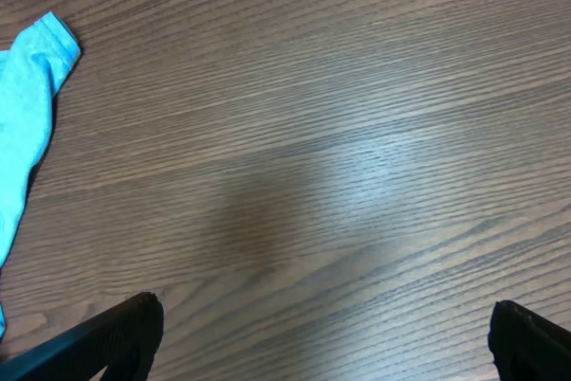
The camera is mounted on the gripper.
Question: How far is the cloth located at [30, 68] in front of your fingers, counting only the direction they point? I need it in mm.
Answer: 198

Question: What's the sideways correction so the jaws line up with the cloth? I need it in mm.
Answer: left: 223

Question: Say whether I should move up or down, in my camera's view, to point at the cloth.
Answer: up

